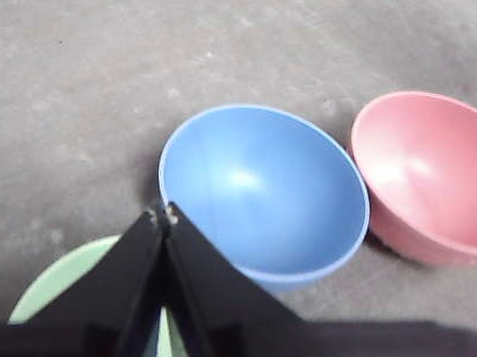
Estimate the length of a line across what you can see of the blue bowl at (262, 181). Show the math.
Real size ≈ 14.9 cm
Edge pixels: (191, 118), (347, 259)
Size in pixels = √((347 − 191)² + (259 − 118)²) = 210 px
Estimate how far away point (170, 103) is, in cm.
52.4
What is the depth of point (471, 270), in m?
0.433
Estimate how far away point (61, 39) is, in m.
0.571
